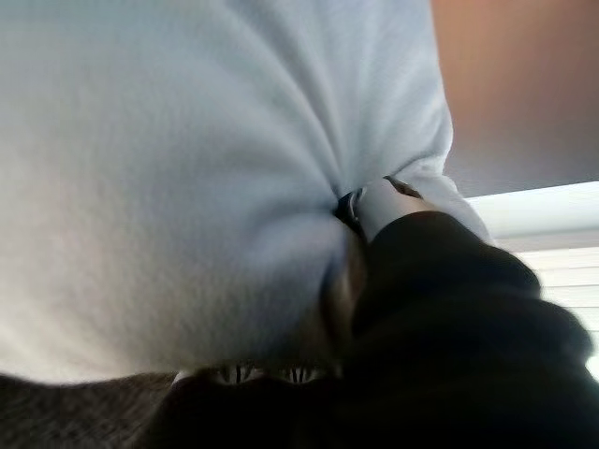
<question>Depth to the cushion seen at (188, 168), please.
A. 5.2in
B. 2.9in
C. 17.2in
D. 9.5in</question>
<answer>B. 2.9in</answer>
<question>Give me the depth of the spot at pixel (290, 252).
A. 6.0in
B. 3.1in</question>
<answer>B. 3.1in</answer>
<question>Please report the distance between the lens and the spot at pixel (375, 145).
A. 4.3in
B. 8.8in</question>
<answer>A. 4.3in</answer>
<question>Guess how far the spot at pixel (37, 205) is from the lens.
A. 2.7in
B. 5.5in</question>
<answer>A. 2.7in</answer>
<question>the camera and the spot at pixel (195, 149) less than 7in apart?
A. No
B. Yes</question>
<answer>B. Yes</answer>
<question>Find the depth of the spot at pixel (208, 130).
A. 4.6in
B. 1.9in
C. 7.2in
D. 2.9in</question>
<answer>D. 2.9in</answer>
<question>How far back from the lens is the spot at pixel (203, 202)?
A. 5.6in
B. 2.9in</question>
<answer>B. 2.9in</answer>
